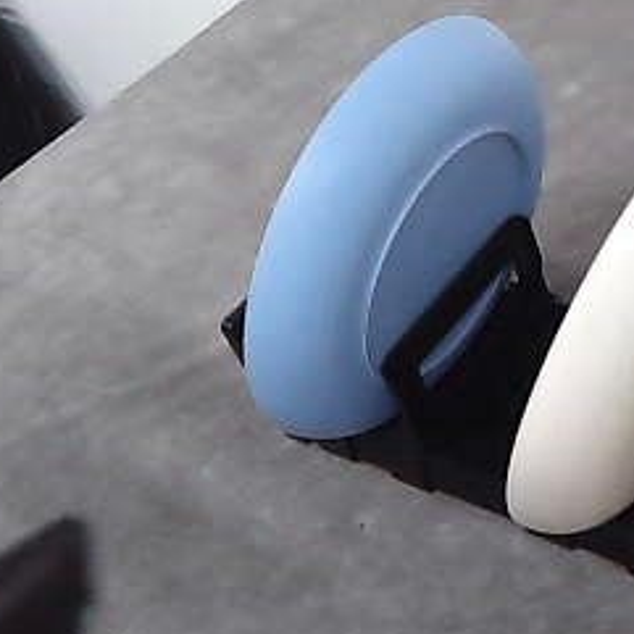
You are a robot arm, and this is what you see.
Roughly how long would you say the blue plate is?
Roughly 18.3 cm.
Please report the distance between the lens and the blue plate.
45.9 cm.
